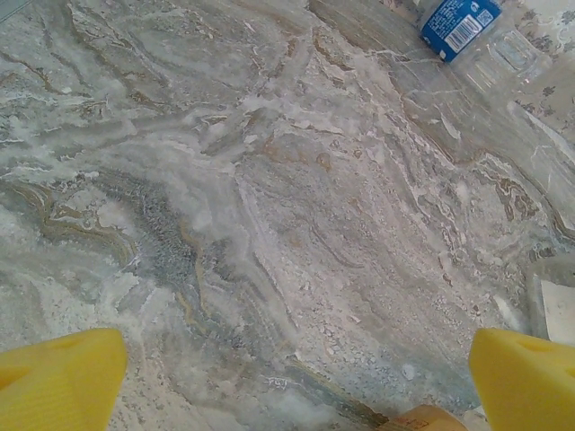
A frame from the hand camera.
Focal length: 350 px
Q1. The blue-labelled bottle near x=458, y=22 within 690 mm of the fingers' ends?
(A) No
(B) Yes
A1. (B) Yes

